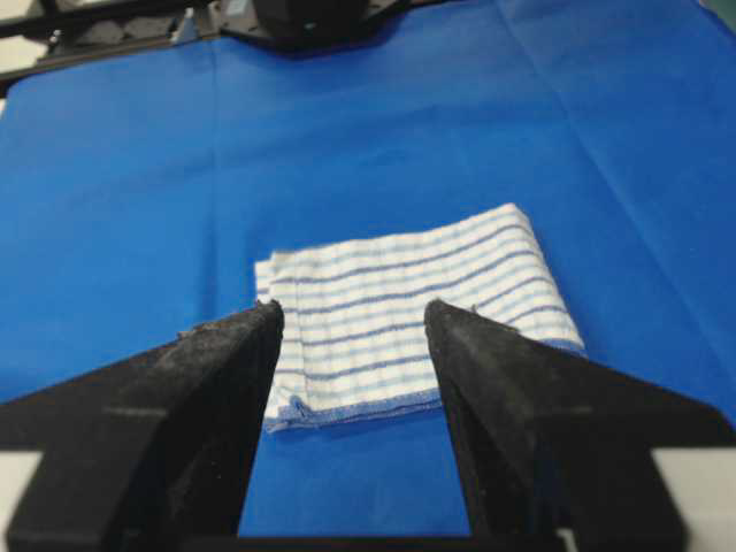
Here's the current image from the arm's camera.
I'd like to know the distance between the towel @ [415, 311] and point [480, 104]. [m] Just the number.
0.246
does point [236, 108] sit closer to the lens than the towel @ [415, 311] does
No.
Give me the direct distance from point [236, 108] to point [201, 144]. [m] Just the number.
0.058
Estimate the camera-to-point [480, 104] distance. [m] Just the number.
0.610
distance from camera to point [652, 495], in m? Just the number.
0.077
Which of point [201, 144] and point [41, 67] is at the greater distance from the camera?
point [41, 67]
